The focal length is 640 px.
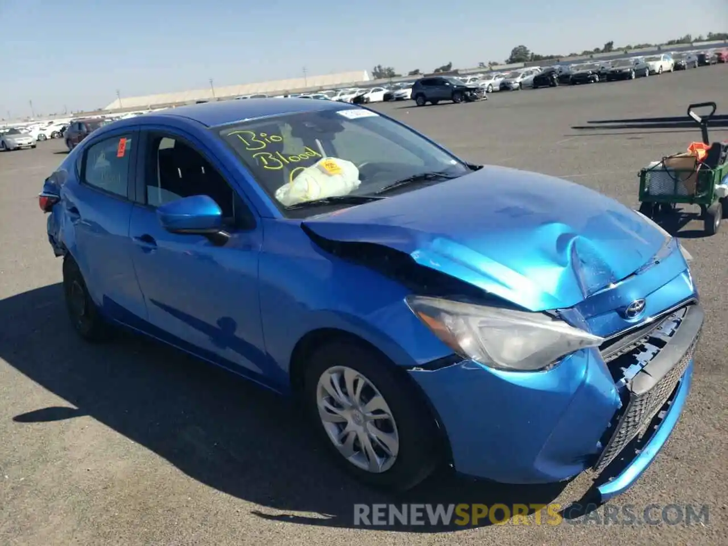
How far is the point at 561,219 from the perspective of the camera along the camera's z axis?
2.92 meters

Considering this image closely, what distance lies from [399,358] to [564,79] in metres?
52.4

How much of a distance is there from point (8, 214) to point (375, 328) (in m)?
11.9

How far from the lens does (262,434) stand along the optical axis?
3.54 meters

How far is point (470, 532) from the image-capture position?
2639 millimetres

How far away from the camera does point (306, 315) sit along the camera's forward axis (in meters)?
2.85

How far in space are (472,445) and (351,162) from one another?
6.18 ft

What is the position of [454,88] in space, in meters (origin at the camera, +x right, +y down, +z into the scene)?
(5.72, -11.64, 40.41)

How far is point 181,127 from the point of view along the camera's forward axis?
3756mm

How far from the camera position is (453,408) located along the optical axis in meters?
2.44

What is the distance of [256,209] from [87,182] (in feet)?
6.86

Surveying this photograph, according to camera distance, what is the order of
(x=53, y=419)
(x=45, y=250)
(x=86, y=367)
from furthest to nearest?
(x=45, y=250)
(x=86, y=367)
(x=53, y=419)

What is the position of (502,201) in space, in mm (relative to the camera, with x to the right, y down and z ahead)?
(681, -354, 3148)

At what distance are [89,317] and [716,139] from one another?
1235cm

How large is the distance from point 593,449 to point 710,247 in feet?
14.4

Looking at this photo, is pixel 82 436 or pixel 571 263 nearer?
pixel 571 263

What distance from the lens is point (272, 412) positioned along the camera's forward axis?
12.4ft

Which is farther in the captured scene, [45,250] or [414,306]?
[45,250]

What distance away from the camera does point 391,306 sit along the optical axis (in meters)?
2.55

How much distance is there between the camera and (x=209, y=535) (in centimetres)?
277

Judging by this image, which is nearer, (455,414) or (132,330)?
(455,414)

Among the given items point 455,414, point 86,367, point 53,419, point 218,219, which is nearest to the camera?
point 455,414

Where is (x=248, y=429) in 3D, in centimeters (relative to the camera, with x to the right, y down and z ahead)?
(-65, 88, 361)
